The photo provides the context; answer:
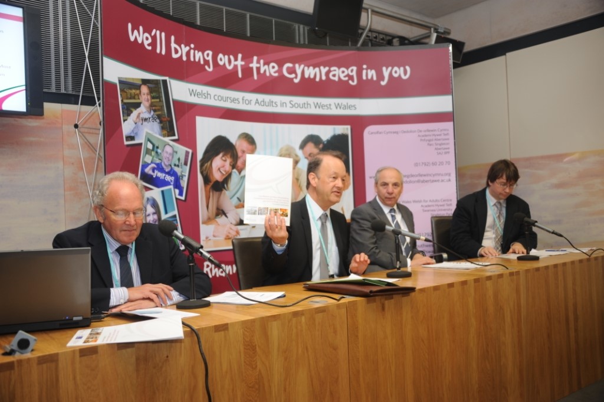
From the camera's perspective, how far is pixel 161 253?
2.31 metres

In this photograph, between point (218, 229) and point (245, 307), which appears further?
point (218, 229)

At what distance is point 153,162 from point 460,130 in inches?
166

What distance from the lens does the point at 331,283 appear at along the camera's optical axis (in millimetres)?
2045

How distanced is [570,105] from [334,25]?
102 inches

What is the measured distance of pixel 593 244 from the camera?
13.3ft

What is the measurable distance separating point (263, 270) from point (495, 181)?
2047 mm

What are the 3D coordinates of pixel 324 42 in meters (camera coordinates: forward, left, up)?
(5.39, -0.24, 1.71)

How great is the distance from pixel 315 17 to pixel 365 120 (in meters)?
1.10

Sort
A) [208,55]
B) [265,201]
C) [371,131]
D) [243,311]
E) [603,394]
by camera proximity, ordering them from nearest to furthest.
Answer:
[243,311] < [265,201] < [603,394] < [208,55] < [371,131]

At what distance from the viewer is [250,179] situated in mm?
2006

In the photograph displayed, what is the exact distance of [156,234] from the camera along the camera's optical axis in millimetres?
2352

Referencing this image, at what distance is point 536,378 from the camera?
240cm

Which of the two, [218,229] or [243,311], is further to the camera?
[218,229]

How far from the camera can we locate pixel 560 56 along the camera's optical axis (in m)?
5.28

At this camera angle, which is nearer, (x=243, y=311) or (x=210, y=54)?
(x=243, y=311)

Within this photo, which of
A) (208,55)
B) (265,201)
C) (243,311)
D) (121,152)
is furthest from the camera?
(208,55)

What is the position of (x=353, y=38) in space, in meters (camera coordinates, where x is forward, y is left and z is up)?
(5.05, -0.52, 1.64)

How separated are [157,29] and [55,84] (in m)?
0.89

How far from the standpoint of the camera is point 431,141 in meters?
4.71

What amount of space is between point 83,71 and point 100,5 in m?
0.84

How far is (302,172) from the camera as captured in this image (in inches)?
174

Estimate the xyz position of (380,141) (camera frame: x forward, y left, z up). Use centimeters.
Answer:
(468, -74, 55)
